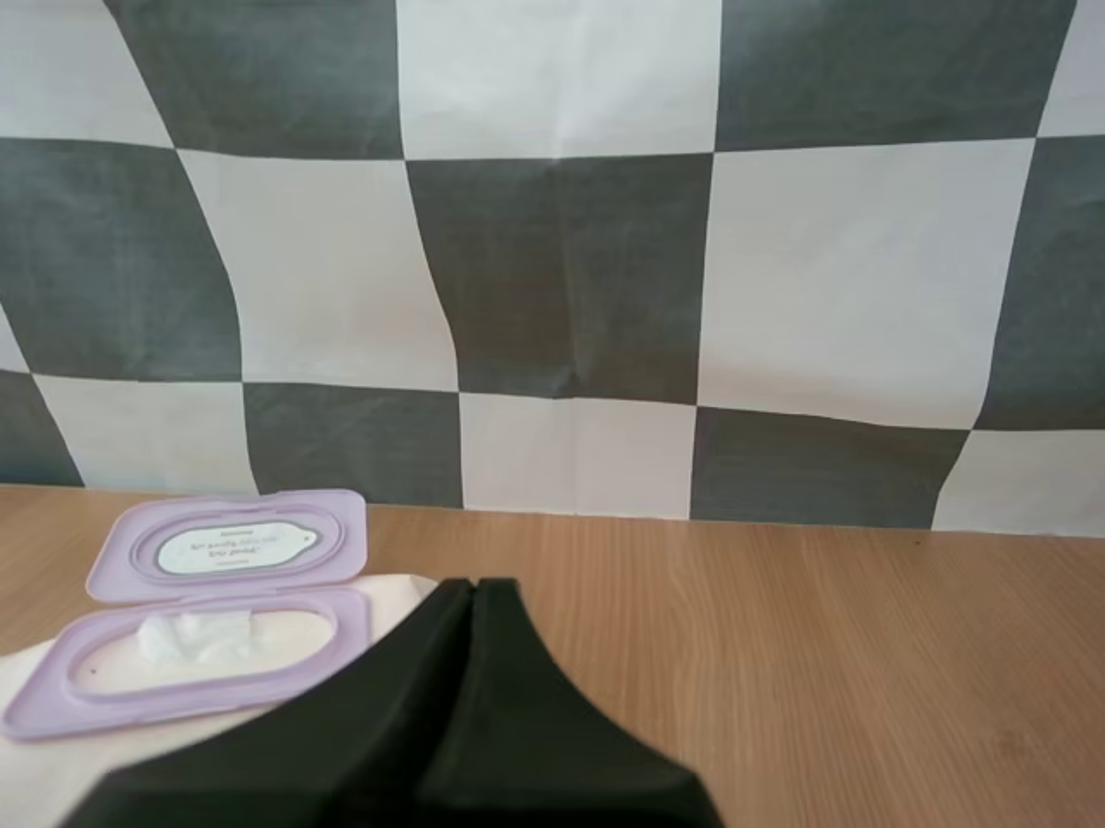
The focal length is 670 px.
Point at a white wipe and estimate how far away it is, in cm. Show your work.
Pixel: (190, 637)
Edges: (139, 640), (252, 636)
Size in pixels = √((252 - 139)² + (640 - 636)²) = 113 px
True size ≈ 3.8 cm
Distance from the camera = focal length · true size / size in pixels = 670 · 3.8 / 113 = 22.5 cm
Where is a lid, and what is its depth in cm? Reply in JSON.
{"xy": [190, 547], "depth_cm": 29.8}
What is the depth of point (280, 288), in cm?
42.7
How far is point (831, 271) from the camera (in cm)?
35.4
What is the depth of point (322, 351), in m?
0.447
